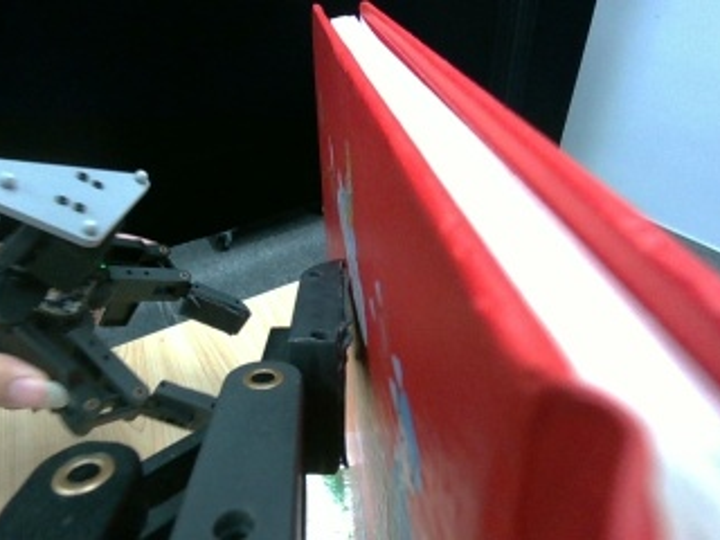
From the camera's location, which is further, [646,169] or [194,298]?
[646,169]

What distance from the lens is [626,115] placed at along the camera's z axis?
4.863ft

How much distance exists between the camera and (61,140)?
1111 millimetres

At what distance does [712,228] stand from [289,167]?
1.23 metres

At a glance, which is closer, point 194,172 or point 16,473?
point 16,473

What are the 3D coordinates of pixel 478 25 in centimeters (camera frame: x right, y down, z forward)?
(34.3, -71.2, 142.6)

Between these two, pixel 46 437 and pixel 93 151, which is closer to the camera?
pixel 46 437

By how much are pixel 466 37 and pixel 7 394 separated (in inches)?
59.92

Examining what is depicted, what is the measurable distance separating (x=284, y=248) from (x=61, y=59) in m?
0.83

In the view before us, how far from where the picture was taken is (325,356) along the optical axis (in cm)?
8.9

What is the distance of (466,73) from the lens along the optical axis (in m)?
1.51

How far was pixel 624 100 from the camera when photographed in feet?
4.82

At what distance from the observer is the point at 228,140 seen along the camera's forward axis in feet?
4.42

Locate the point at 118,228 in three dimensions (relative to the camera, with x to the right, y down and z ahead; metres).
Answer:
(-0.113, -0.020, 0.225)

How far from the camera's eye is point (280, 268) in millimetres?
1566

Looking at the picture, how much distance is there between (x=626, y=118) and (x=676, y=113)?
0.14 metres

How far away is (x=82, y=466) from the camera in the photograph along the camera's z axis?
6.1cm
